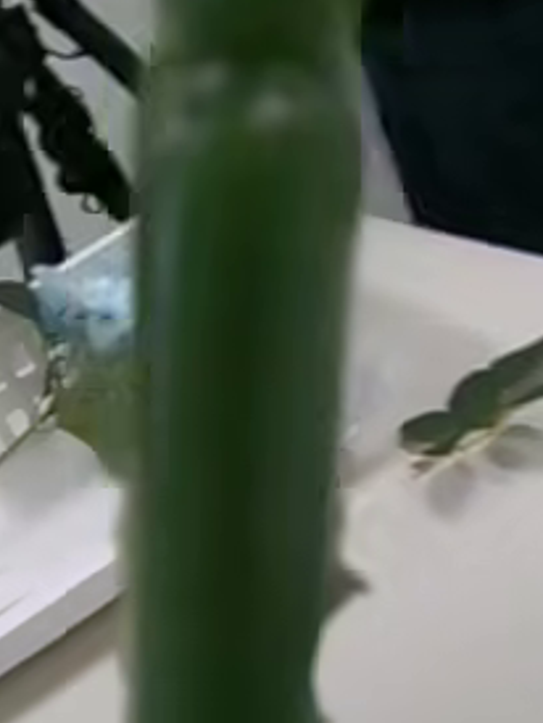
If you stretched a string from the point at (117, 494) straight to the point at (56, 19), how long would it be?
(A) 279.4 cm
(B) 71.4 cm
(C) 112.5 cm
(D) 177.3 cm
Answer: B
What is the distance between the camera and the point at (415, 645)?
(A) 46.2 cm
(B) 73.6 cm
Answer: A
Is the point at (467, 170) nearer the camera than the point at (436, 357) is?
(A) Yes
(B) No
Answer: B
What's the difference between how far the point at (56, 19) is and how far the point at (83, 616) is from the camera?
(A) 125.7 cm
(B) 33.5 cm
(C) 243.3 cm
(D) 64.9 cm
Answer: D
What is the Euclidean distance between the point at (436, 357) and the point at (459, 563)?
(A) 20.1 cm
(B) 31.5 cm
Answer: A
How far does the point at (83, 616) sit from the point at (467, 170)?
(A) 85.5 cm
(B) 187.6 cm
Answer: A
Distance of the point at (459, 563) from the lens?
(A) 80.8 cm
(B) 49.6 cm
Answer: B
